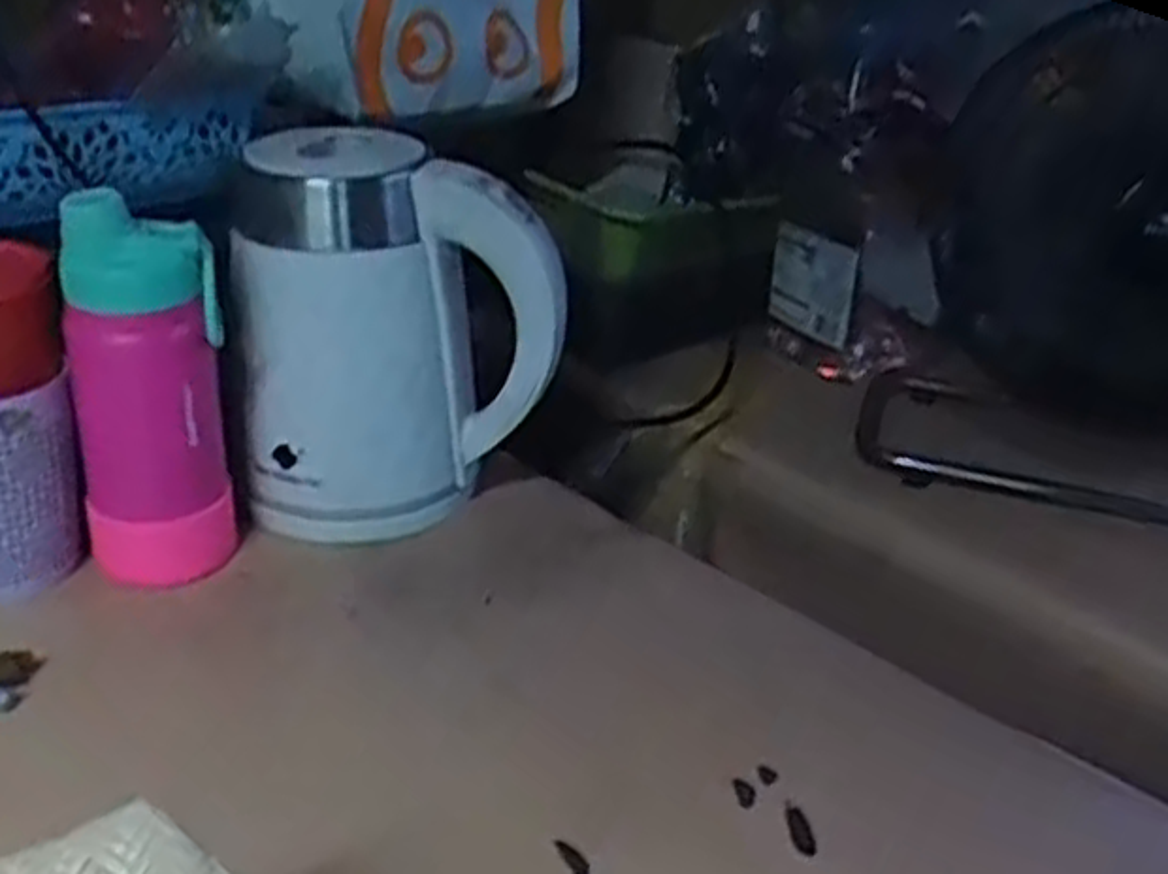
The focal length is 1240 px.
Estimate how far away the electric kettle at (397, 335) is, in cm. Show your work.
Edge pixels: (389, 129), (389, 539)
Real span: about 24.3 cm
Span in the image = 539 - 129 = 410 px
Distance from the camera = focal length * real span / span in the image = 1240 * 24.3 / 410 = 73.5 cm
